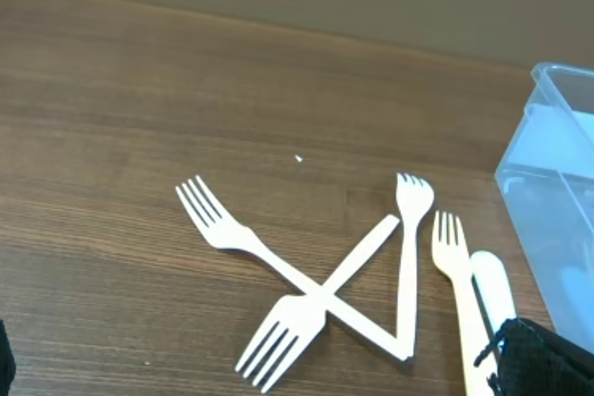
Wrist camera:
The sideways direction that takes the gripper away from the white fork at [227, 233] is right.
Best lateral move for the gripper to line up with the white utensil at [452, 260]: right.
